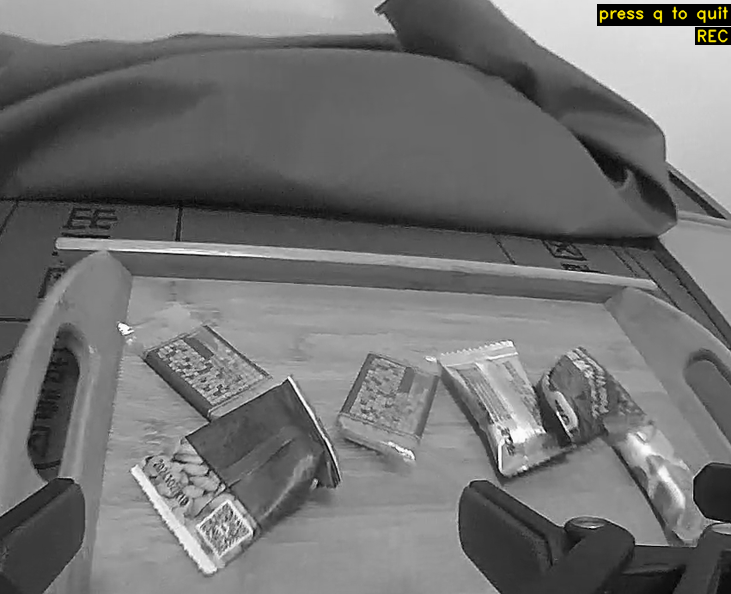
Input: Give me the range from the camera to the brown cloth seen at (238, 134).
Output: Around 0.427 meters.
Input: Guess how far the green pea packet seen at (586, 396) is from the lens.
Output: That's 0.290 meters.
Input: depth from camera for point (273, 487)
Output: The camera is 0.219 meters from point (273, 487).
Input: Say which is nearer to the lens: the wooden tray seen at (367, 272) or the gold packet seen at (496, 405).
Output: It's the gold packet.
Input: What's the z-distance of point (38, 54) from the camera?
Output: 0.392 meters, roughly.
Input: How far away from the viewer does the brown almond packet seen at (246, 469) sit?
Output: 0.223 meters.
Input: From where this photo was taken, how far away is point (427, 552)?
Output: Approximately 0.225 meters.
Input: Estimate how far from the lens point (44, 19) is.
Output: I'd estimate 0.804 meters.
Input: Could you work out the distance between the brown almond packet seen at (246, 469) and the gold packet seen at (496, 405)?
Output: It comes to 0.120 meters.
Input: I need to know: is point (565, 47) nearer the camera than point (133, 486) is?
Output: No.
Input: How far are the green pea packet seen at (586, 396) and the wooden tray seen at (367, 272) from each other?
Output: 0.140 meters
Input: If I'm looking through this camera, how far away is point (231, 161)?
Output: Around 0.423 meters.
